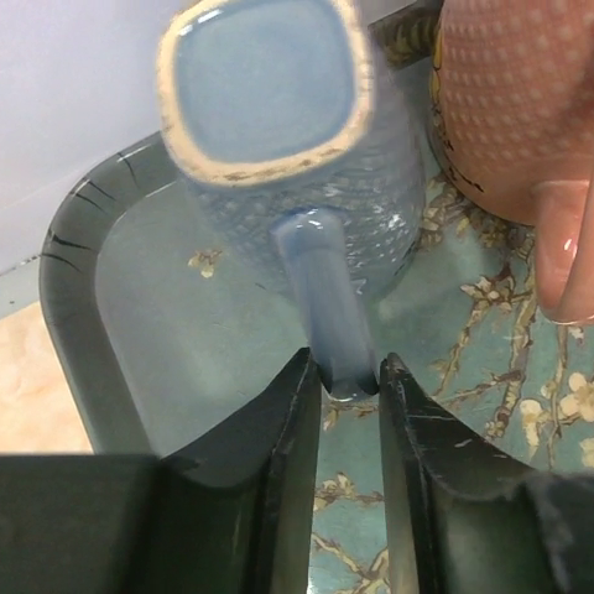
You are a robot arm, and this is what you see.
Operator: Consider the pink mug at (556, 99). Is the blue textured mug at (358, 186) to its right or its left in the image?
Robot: Left
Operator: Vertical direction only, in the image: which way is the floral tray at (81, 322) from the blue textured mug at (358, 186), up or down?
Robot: Down
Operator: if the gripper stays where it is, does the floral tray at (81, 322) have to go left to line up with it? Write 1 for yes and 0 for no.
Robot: 0
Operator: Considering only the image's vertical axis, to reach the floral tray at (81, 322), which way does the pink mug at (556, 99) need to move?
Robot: Down
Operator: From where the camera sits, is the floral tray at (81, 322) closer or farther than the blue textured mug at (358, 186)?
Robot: Farther
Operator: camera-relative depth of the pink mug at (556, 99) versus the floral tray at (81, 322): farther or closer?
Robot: Closer
